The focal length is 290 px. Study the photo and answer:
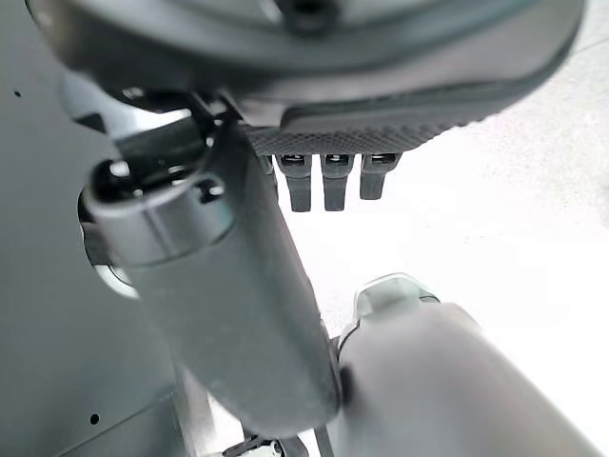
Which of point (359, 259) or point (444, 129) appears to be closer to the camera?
point (444, 129)

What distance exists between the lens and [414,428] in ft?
0.27

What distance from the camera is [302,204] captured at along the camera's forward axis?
159mm

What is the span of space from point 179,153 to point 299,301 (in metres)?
0.04

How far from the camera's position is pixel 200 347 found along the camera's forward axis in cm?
6.4

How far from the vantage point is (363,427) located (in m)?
0.09

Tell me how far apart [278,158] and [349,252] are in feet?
1.16

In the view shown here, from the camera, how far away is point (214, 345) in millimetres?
64

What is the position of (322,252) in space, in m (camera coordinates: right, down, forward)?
(0.030, 0.026, 0.461)

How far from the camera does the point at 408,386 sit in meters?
0.09

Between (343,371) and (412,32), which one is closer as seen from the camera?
(412,32)

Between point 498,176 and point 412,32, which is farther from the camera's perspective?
point 498,176

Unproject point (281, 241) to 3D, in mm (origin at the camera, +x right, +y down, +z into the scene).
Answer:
(-5, 1, 67)

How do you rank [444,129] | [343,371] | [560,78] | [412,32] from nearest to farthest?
[412,32] → [444,129] → [343,371] → [560,78]

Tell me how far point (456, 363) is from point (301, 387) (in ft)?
0.16

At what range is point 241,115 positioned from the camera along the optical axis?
0.06 m

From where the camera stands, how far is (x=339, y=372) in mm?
104

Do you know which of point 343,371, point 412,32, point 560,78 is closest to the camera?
point 412,32

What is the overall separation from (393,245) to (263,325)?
0.39 metres

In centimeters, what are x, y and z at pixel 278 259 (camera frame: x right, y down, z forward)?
(-0.6, 0.5, 6.6)

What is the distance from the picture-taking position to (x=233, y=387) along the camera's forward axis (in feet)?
0.24

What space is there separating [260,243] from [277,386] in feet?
0.14

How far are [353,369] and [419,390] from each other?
0.03 metres
